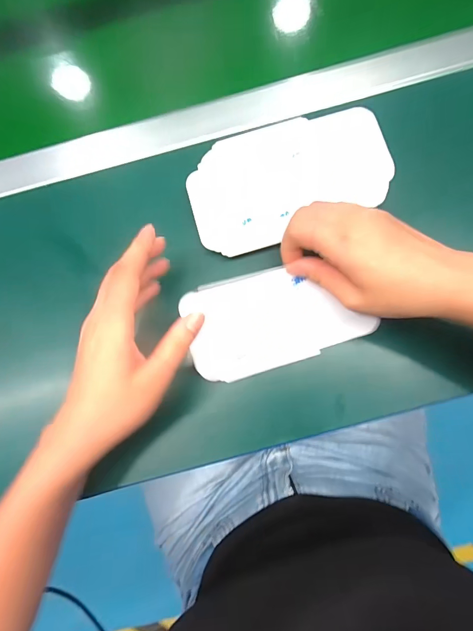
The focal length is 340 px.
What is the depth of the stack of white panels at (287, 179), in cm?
31.4
